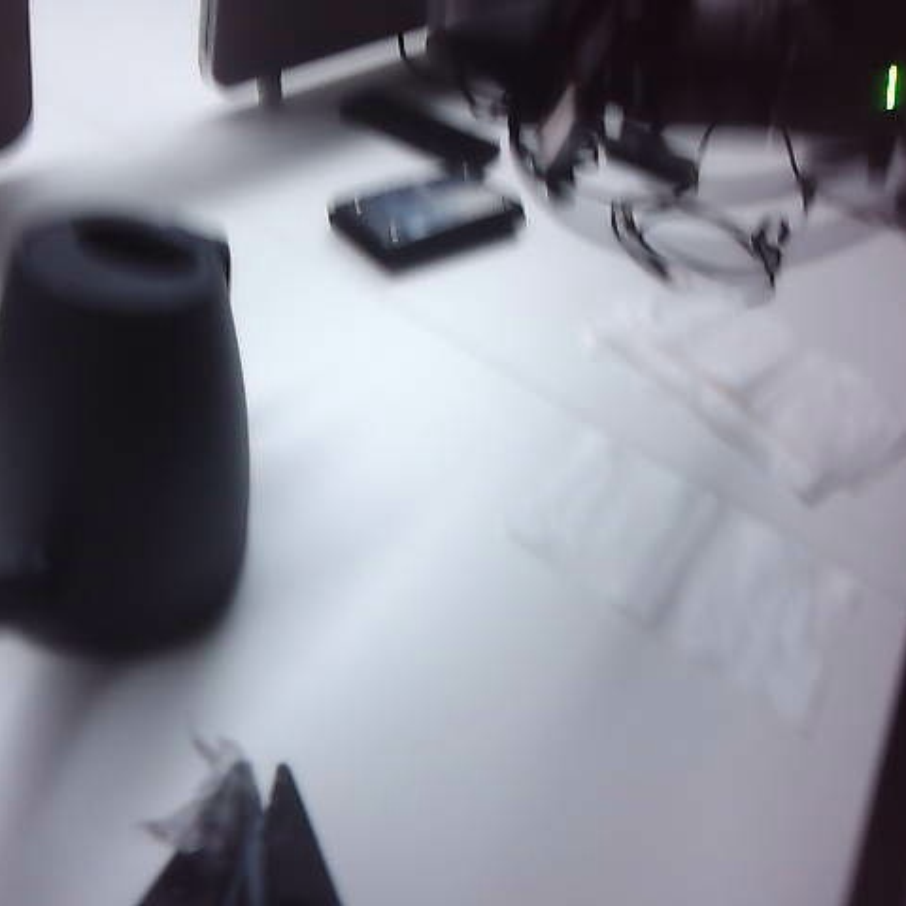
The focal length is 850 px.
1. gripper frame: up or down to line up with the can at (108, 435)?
You'd move down.
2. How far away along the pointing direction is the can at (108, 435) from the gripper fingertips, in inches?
Looks like 9.4 inches.
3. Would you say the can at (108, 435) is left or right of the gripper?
My answer: left.
